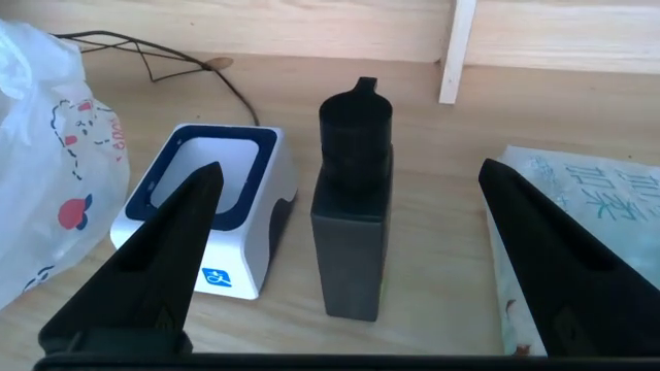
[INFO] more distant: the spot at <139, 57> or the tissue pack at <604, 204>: the spot at <139, 57>
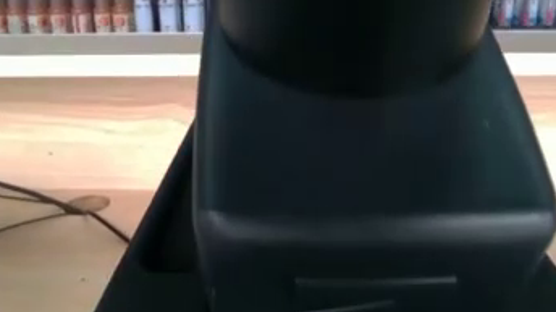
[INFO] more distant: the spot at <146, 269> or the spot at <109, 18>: the spot at <109, 18>
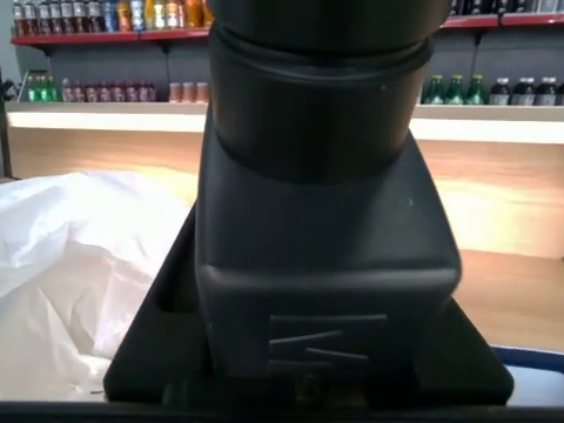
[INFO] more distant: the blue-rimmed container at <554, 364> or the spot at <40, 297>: the spot at <40, 297>
